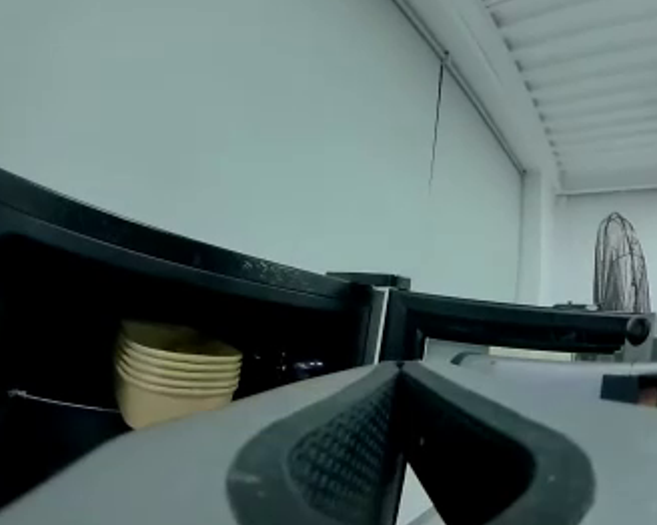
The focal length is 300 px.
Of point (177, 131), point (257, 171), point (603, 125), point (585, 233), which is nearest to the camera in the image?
point (177, 131)

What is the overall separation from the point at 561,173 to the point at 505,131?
1.49 m

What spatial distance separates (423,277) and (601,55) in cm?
217.1

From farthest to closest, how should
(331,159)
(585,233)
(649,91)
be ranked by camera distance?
1. (585,233)
2. (649,91)
3. (331,159)

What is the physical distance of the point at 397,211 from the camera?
53.37 inches

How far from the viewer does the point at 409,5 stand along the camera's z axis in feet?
4.21

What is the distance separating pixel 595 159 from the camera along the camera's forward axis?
7.885 feet

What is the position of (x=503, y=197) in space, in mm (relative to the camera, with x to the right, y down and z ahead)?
(1521, -546, 2302)

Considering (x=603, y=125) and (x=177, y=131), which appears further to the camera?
(x=603, y=125)

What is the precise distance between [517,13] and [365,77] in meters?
1.36

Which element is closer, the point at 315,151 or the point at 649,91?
the point at 315,151

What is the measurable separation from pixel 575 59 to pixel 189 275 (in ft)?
8.98

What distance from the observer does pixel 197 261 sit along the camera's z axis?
0.23 metres

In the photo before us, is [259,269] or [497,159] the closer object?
[259,269]

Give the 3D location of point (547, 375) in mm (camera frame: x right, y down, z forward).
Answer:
(88, 51, 104)

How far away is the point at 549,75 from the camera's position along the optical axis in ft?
5.57

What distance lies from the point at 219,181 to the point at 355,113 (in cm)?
64.5

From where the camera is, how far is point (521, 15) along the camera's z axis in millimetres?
1329

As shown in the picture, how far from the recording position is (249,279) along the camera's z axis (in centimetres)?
26.2

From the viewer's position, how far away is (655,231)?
7.150 feet

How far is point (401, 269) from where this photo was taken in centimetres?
139.1

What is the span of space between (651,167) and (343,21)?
3796 mm

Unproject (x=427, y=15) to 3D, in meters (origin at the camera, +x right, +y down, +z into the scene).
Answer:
(0.519, -1.424, 1.321)
